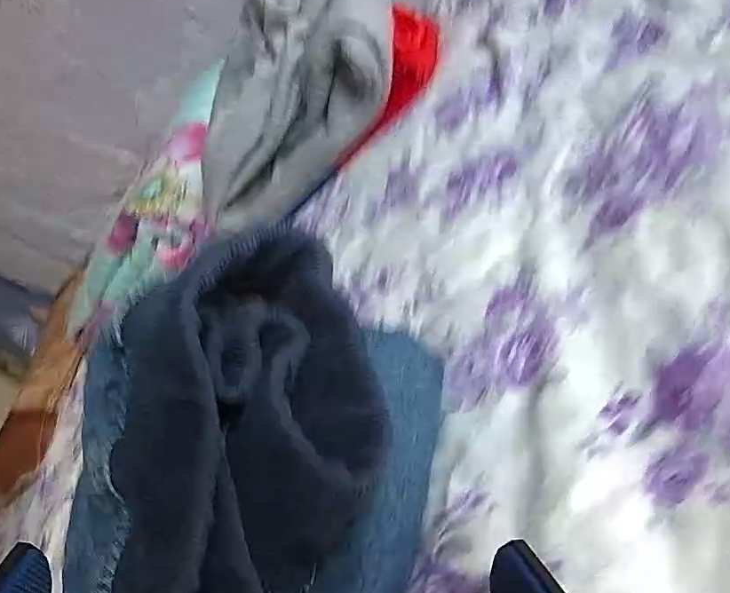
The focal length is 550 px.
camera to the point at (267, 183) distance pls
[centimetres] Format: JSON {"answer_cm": 43.5}
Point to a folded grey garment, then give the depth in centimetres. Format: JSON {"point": [302, 83], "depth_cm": 38.0}
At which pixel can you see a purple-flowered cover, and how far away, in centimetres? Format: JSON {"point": [710, 288], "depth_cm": 11.8}
